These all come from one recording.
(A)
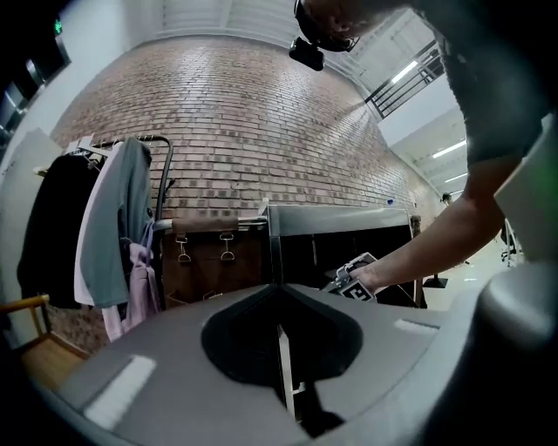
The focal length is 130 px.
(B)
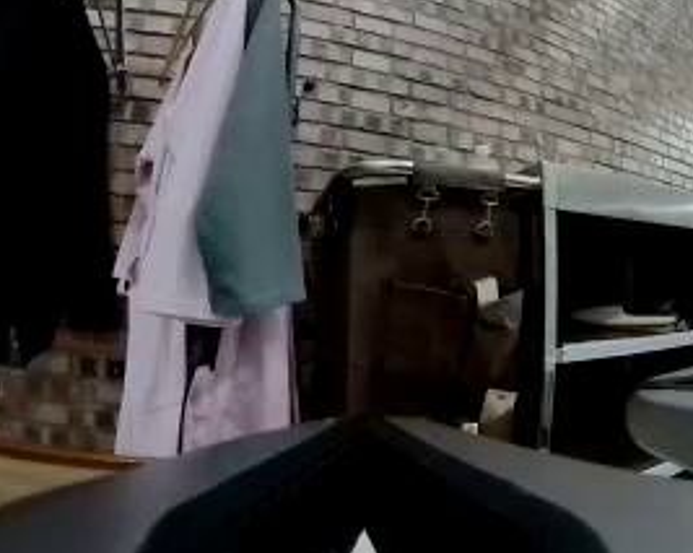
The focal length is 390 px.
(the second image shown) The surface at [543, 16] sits 115.0 cm from the camera.
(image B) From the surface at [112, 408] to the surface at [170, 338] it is 45.6 cm.
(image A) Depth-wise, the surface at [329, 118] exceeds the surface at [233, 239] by 98.8 cm.
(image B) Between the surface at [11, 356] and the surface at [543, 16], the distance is 178.4 cm.
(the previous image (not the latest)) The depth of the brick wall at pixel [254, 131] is 88.2 cm.
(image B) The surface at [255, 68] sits 45.6 cm from the camera.
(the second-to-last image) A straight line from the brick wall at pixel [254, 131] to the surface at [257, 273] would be 101.1 cm long.
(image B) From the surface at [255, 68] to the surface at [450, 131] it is 73.0 cm.
